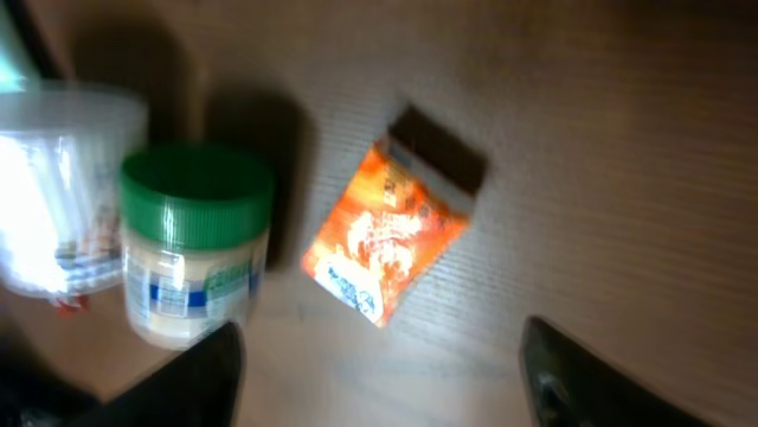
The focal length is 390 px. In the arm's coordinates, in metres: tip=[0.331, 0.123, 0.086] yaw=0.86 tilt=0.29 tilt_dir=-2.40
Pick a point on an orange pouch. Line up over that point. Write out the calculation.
Orange pouch: at (398, 217)
Going straight down, the gripper lands at: (423, 238)
Gap right in the picture ≈ -0.011 m
Gap up in the picture ≈ 0.006 m
Picture right, in the arm's axes = (cos(yaw), sin(yaw)) = (cos(0.86), sin(0.86)) = (0.652, 0.758)
Picture up, in the arm's axes = (-sin(yaw), cos(yaw)) = (-0.758, 0.652)
Move = gap right · picture right + gap up · picture up = -0.011 · (0.652, 0.758) + 0.006 · (-0.758, 0.652) = (-0.012, -0.004) m
Target = tip + move = (0.331, 0.123) + (-0.012, -0.004) = (0.319, 0.119) m
Distance to move = √((-0.012)² + (-0.004)²) = 0.013 m
Lined up already (within 0.02 m)? 0.013 < 0.02, so yes
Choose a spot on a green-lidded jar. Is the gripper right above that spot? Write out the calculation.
Green-lidded jar: at (196, 189)
Going straight down, the gripper lands at: (423, 238)
Gap right in the picture ≈ -0.094 m
Gap up in the picture ≈ 0.016 m
Picture right, in the arm's axes = (cos(yaw), sin(yaw)) = (cos(0.86), sin(0.86)) = (0.652, 0.758)
Picture up, in the arm's axes = (-sin(yaw), cos(yaw)) = (-0.758, 0.652)
Move = gap right · picture right + gap up · picture up = -0.094 · (0.652, 0.758) + 0.016 · (-0.758, 0.652) = (-0.073, -0.061) m
Target = tip + move = (0.331, 0.123) + (-0.073, -0.061) = (0.258, 0.062) m
Distance to move = √((-0.073)² + (-0.061)²) = 0.095 m
Lined up (within 0.02 m)? 0.095 ≥ 0.02, so no
